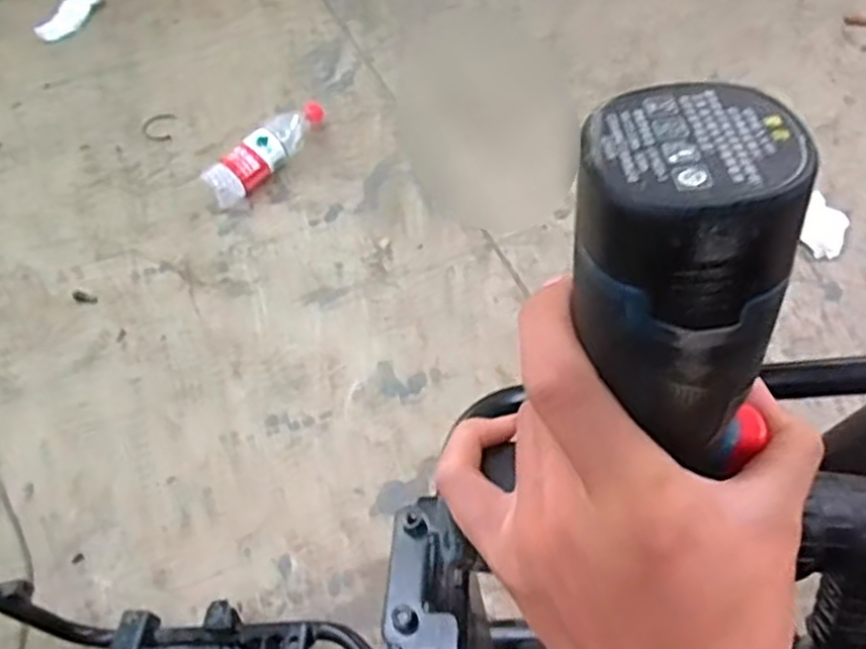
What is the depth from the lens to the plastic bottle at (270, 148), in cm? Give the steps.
Edges: (213, 193), (320, 104)
Actual size across the line of sight ~ 20.9 cm
Size in pixels = sqrt((320 - 213)**2 + (193 - 104)**2) = 139 px
Focal length ~ 730 px
Depth = focal length * actual size / size in pixels = 730 * 20.9 / 139 = 109.8 cm
